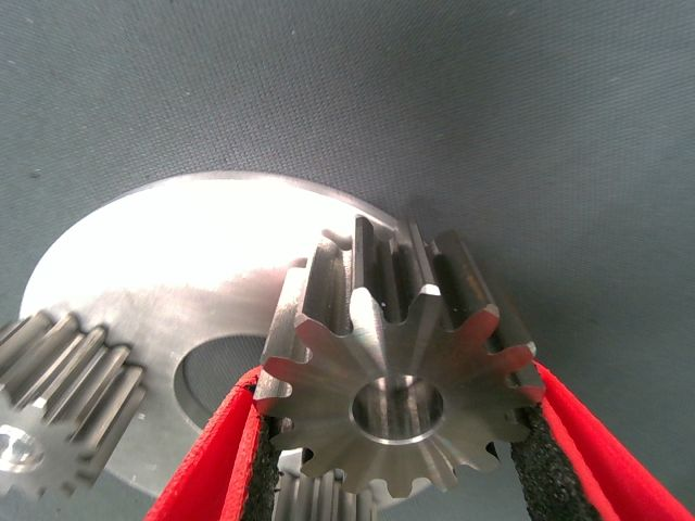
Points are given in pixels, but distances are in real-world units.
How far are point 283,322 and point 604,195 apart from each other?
0.273ft

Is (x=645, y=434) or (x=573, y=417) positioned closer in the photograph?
(x=573, y=417)

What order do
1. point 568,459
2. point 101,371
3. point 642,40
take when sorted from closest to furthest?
1. point 568,459
2. point 642,40
3. point 101,371

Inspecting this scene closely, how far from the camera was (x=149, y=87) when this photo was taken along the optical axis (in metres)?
0.090

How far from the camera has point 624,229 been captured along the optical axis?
10.6 cm

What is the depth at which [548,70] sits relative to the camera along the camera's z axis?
8.8cm

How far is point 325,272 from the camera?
8.2 cm

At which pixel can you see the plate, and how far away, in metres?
(164, 283), 0.106 metres

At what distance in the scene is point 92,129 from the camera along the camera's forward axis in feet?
0.311

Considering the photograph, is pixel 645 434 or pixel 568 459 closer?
pixel 568 459

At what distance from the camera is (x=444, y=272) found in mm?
83

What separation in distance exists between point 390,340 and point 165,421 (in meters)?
0.099

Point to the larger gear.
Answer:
(396, 381)

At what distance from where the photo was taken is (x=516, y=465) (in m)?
0.081

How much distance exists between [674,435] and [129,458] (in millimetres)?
188

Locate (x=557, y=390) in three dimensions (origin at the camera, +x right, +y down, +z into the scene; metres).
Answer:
(0.036, 0.024, 0.073)

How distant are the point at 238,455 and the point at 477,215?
0.075 m

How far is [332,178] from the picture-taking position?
100 mm

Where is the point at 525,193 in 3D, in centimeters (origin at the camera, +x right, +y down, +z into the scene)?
(4.2, -1.5, 10.2)
